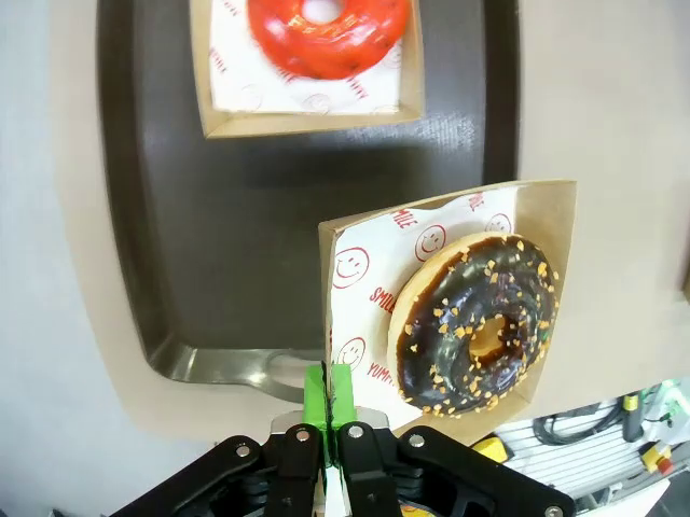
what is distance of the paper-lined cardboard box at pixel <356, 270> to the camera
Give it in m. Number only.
0.143
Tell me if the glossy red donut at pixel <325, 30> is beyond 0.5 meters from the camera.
Nope.
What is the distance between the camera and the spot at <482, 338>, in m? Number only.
0.164
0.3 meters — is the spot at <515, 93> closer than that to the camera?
Yep.
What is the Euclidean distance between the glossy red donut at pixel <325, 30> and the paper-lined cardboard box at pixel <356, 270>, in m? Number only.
0.146
